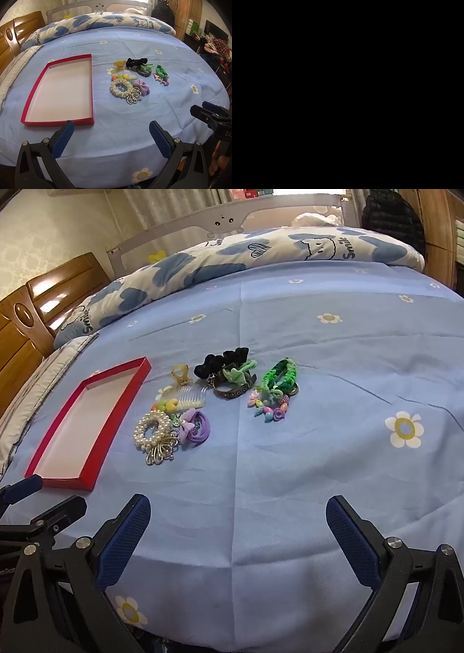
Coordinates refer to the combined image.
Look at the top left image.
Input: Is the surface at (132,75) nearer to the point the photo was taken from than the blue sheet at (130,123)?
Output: No
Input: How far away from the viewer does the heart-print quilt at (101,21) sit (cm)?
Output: 66.4
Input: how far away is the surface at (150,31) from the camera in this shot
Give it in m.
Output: 0.750
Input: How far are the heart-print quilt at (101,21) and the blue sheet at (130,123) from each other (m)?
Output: 0.939
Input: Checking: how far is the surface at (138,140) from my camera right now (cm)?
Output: 15.7
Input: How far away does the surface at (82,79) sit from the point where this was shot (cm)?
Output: 27.4
